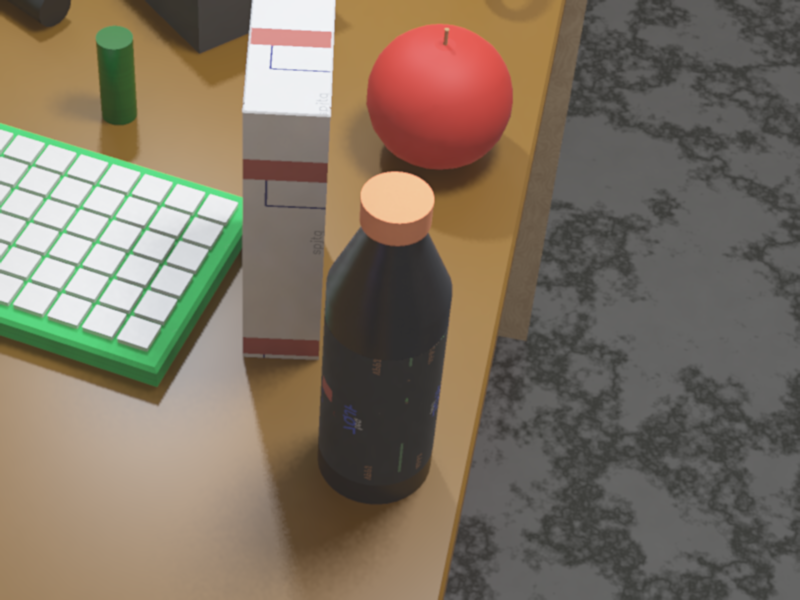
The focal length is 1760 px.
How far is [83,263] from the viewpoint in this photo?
0.90 m

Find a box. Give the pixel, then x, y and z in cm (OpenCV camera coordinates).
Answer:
(285,175), at (-5.2, -5.6, 79.2)

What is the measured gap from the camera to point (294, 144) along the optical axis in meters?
0.78

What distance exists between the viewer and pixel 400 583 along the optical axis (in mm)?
800

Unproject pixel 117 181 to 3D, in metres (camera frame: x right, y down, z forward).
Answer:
(-0.151, -0.063, 0.940)

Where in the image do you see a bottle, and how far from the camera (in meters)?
(384,346), 0.746 meters

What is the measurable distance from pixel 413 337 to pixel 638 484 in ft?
3.85

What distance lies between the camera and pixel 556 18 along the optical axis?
3.566 feet

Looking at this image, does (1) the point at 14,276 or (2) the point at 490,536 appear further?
(2) the point at 490,536

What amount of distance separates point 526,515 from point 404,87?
971mm

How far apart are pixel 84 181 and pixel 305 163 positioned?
200 millimetres

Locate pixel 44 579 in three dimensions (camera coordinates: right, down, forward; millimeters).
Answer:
(-159, 125, 789)

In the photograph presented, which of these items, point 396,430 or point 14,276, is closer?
point 396,430

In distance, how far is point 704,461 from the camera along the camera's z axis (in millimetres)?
1903

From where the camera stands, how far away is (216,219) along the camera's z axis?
0.93 m

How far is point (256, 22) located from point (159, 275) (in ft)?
0.51

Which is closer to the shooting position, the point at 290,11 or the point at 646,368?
the point at 290,11

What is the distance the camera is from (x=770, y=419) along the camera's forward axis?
6.394 feet

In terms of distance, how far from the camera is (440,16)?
1.08m
